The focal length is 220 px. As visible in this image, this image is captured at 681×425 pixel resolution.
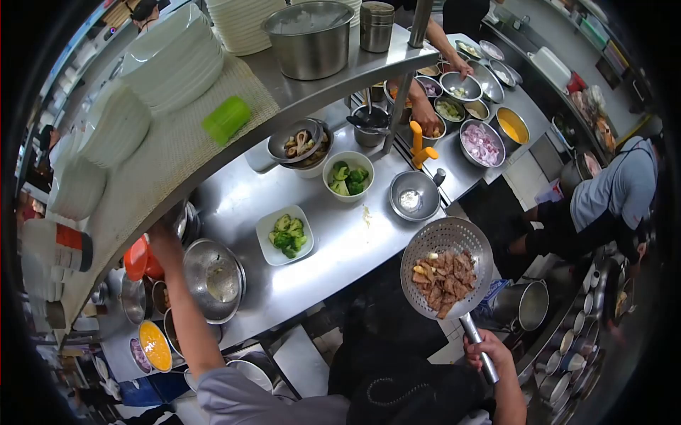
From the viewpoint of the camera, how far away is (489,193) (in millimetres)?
1547

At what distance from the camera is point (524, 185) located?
1.533 metres

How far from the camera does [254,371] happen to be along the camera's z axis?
56.7cm

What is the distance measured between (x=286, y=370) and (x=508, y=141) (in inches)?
66.16

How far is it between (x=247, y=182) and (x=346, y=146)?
35.1 centimetres

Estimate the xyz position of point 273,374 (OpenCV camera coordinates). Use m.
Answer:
(-0.209, 0.515, 0.518)

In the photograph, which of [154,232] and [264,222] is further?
[264,222]

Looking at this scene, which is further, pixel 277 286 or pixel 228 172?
pixel 228 172

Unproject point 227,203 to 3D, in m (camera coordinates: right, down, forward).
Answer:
(-0.379, -0.025, 0.670)

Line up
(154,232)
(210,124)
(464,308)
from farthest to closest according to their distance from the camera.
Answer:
(464,308) → (154,232) → (210,124)

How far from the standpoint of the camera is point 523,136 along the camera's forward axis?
60.2cm

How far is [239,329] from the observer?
54.9cm

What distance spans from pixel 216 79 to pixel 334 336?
1462 mm

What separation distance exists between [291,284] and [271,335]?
0.262 m

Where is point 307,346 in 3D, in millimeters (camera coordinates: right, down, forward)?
(-185, 768, 1058)

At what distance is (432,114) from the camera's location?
557 millimetres

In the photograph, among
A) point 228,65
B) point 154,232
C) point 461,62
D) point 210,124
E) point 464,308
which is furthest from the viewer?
point 461,62

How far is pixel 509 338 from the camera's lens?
1.024 metres

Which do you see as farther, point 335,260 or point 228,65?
point 335,260

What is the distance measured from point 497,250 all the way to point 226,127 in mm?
1830

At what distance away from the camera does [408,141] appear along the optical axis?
27.40 inches

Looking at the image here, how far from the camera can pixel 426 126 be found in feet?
1.894

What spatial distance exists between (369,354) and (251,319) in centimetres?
96.1
